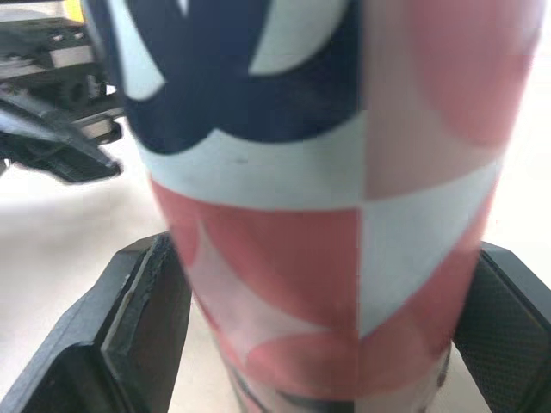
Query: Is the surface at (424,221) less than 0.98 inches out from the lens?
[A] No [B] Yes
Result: A
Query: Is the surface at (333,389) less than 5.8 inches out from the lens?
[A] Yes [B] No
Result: A
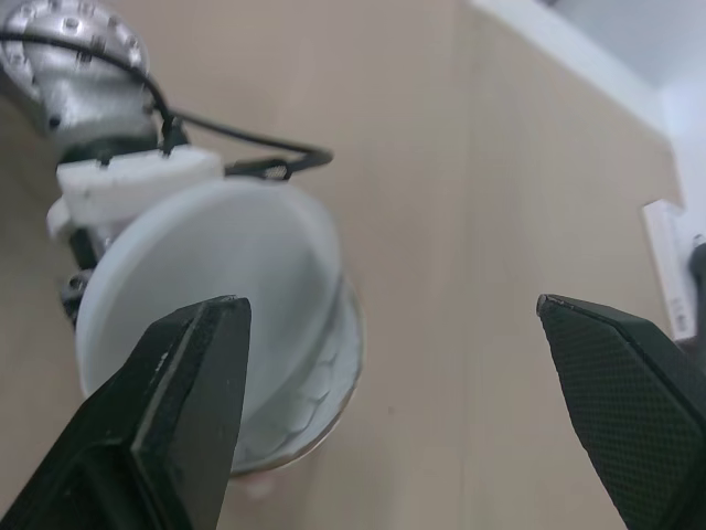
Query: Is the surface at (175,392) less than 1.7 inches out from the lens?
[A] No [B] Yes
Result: A
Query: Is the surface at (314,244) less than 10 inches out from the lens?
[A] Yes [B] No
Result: A
